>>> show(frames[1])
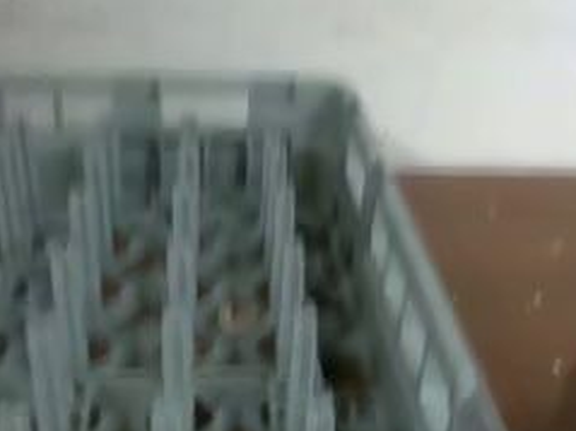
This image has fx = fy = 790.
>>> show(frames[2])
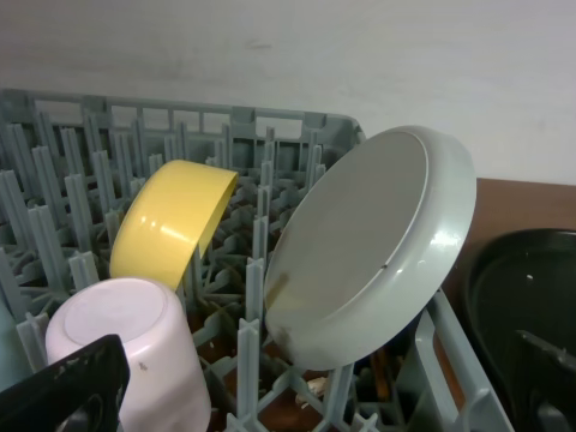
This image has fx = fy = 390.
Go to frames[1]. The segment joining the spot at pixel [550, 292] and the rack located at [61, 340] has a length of 0.312 m.
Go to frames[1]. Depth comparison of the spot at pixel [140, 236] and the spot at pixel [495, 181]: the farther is the spot at pixel [495, 181].
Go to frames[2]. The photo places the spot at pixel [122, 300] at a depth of 0.192 m.
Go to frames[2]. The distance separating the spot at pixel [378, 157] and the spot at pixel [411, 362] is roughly 0.136 m.
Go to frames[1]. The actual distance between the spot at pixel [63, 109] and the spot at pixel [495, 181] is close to 0.352 m.
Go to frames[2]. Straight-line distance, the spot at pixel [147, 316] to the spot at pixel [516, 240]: 0.419 m.
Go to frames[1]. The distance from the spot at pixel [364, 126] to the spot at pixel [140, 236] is 0.166 m.
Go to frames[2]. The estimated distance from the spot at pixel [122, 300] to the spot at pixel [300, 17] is 0.468 m.
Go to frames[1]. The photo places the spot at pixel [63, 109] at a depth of 0.547 m.
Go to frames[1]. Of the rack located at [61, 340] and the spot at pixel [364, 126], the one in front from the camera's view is the rack located at [61, 340].
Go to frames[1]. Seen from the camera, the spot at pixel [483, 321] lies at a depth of 0.483 m.
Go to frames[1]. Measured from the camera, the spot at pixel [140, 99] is 0.551 m away.
